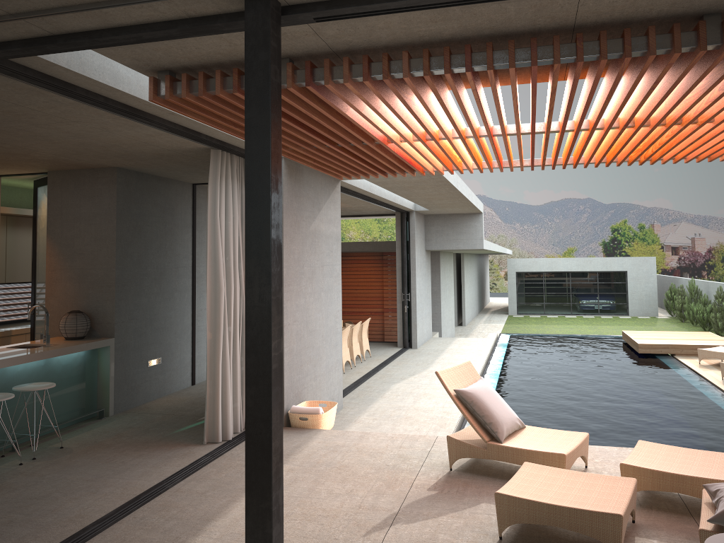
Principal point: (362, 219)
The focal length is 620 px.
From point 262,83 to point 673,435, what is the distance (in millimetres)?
6933

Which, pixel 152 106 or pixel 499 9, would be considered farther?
pixel 152 106

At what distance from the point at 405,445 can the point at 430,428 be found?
1785 millimetres

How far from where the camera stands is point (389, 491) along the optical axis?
4.88 metres

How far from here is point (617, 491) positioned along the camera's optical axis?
13.3 feet

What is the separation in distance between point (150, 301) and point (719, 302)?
1968 cm

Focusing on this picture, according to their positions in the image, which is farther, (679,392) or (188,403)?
(679,392)

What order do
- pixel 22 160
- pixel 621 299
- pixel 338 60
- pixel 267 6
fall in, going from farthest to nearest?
pixel 621 299 > pixel 22 160 > pixel 338 60 > pixel 267 6

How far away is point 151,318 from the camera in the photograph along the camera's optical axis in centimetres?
816

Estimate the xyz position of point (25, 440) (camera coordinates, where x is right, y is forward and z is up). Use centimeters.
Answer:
(-339, 629, -223)

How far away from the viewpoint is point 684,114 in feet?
14.2

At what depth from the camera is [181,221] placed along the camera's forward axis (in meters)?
8.93

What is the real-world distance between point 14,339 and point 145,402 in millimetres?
2184

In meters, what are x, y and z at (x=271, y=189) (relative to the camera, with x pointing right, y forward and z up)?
(-0.39, 2.67, 0.13)

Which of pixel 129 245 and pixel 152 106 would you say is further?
pixel 129 245

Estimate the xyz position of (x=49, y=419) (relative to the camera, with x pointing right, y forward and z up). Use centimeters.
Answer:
(-303, 607, -195)

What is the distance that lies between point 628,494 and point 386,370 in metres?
8.13

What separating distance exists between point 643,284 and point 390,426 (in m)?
25.0

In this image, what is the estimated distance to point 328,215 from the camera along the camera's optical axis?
8.52m

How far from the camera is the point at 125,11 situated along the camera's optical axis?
2908 millimetres

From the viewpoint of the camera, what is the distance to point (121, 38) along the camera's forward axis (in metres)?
3.13

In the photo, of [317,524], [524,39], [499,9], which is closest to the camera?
[499,9]

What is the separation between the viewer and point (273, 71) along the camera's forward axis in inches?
107
